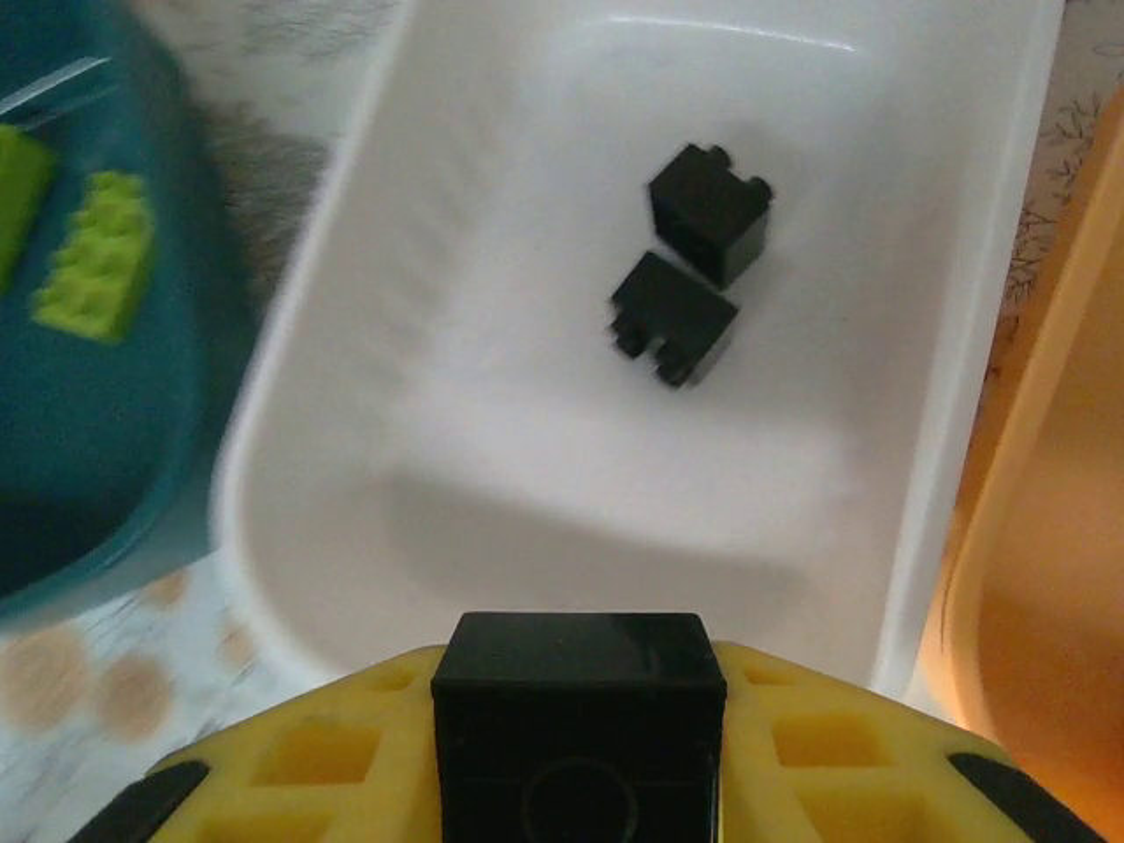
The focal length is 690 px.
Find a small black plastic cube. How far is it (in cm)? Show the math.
Pixel: (580, 720)
Edge pixels: (436, 727), (720, 727)
Size in pixels = 720 - 436 = 284 px
Real size ≈ 2.8 cm
Depth = focal length × real size / size in pixels = 690 × 2.8 / 284 = 6.8 cm
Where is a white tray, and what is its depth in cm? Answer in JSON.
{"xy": [446, 448], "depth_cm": 22.6}
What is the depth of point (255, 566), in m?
0.17
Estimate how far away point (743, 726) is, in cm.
6.8
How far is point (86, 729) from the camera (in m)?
0.23
